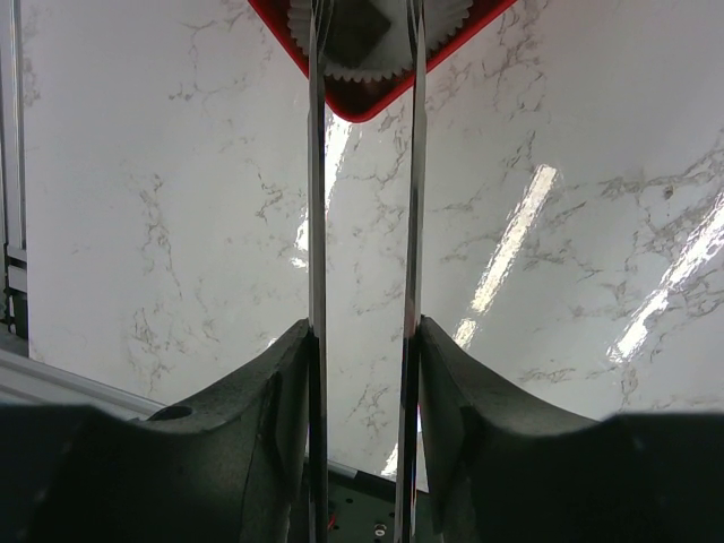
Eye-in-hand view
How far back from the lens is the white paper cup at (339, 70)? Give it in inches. 7.0
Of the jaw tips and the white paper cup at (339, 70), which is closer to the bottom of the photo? the jaw tips
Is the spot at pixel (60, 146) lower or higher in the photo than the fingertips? higher
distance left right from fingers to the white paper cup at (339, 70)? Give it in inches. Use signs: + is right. -0.4
